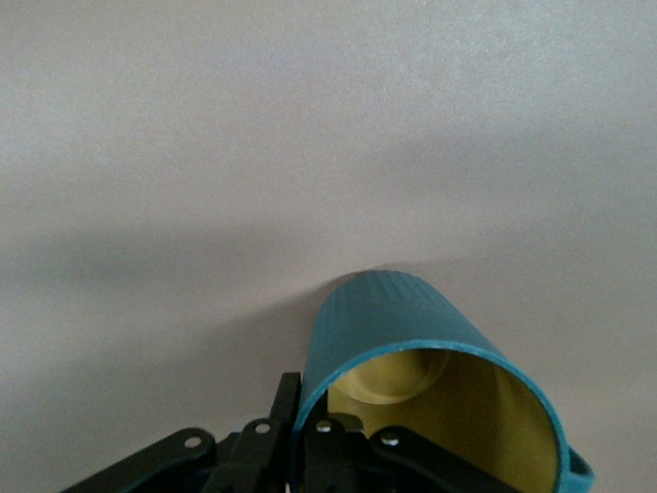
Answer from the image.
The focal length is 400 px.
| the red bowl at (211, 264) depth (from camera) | No red bowl in view |
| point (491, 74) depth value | 19.2 cm |
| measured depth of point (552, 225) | 21.2 cm |
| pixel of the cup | (412, 318) |
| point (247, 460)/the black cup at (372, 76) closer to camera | No black cup in this image |
